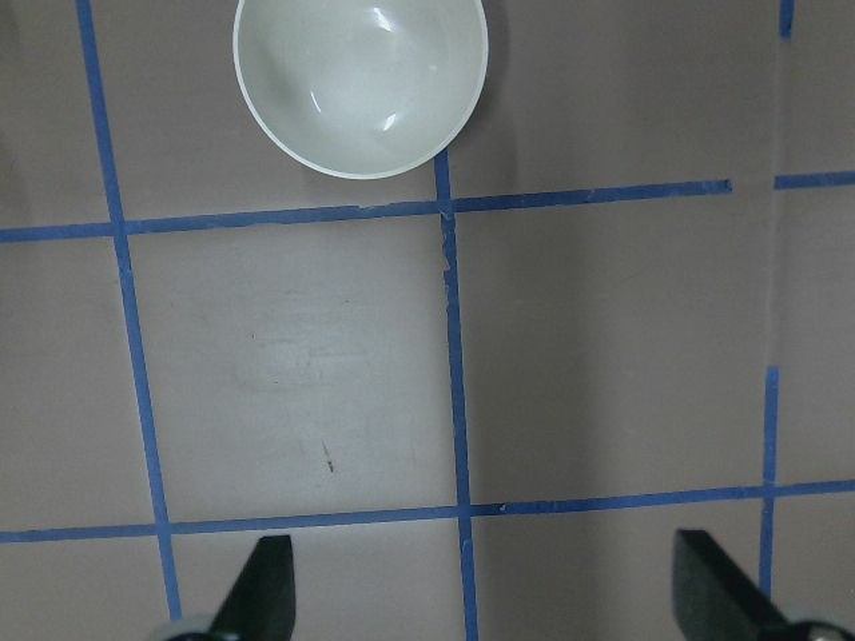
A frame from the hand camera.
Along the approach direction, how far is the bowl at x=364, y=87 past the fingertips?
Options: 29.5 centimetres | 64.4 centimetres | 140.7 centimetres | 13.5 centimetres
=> 29.5 centimetres
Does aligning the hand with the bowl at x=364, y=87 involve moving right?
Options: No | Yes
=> No
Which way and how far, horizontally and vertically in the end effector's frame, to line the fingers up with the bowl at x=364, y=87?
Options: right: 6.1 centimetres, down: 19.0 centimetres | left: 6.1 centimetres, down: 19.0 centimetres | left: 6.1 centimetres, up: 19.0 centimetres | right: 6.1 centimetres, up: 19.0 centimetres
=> left: 6.1 centimetres, up: 19.0 centimetres
